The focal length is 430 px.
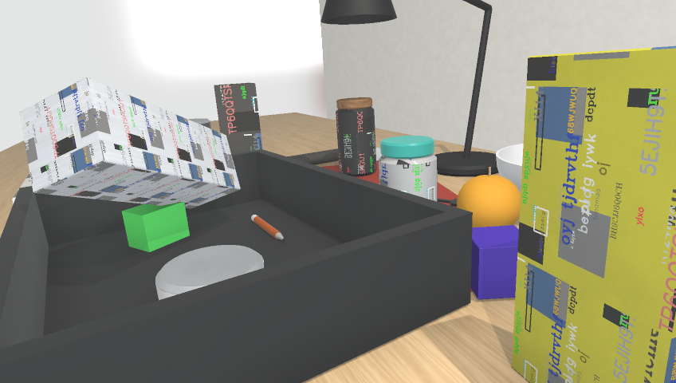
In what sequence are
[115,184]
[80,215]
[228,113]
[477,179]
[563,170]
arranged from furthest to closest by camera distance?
[228,113]
[80,215]
[477,179]
[115,184]
[563,170]

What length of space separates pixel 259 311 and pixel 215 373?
39 millimetres

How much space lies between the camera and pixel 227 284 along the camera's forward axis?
23.3cm

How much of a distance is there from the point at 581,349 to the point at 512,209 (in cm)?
24.5

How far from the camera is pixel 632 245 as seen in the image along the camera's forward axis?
7.04 inches

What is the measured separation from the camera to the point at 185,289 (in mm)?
313

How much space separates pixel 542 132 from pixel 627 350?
10.6 cm

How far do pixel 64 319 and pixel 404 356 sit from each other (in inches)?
10.70

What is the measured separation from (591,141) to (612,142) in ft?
0.033

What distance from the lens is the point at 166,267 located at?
0.348m

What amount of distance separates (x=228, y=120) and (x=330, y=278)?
1.476 ft

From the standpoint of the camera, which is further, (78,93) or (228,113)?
(228,113)

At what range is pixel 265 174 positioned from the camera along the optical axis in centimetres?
62.0

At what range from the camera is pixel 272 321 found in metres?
0.244

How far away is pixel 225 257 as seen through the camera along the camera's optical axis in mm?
360

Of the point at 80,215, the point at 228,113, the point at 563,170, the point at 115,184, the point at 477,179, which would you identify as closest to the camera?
the point at 563,170

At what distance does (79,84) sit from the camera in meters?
0.348

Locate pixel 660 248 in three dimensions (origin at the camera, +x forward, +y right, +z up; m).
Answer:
(0.168, 0.125, -0.022)

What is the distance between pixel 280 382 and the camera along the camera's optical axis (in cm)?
25.5

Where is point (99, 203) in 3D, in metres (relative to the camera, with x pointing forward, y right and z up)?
(0.533, -0.295, -0.015)

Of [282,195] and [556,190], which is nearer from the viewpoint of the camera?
[556,190]

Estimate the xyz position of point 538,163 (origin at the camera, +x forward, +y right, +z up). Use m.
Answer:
(0.222, 0.103, 0.015)

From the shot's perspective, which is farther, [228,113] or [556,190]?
[228,113]
